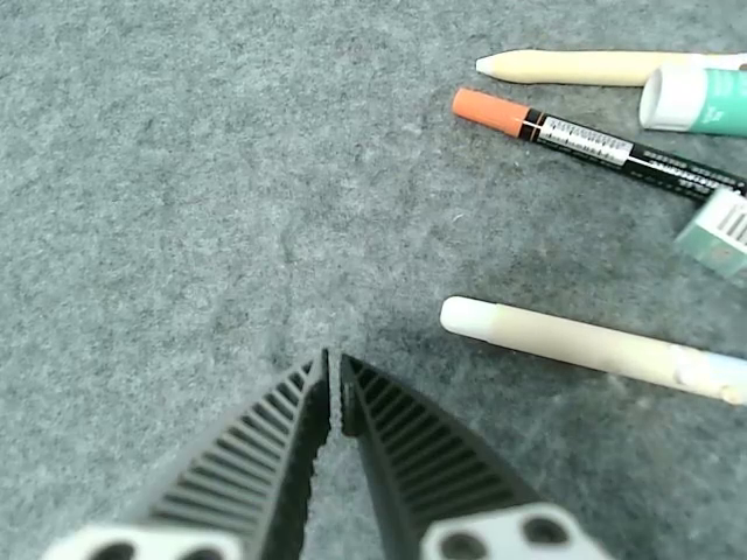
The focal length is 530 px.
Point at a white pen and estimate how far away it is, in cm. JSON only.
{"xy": [525, 67], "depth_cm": 18.8}
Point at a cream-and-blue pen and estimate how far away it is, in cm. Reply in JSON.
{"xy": [717, 376], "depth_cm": 14.1}
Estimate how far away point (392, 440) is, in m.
0.100
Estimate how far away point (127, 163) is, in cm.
20.1
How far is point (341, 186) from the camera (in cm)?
18.7
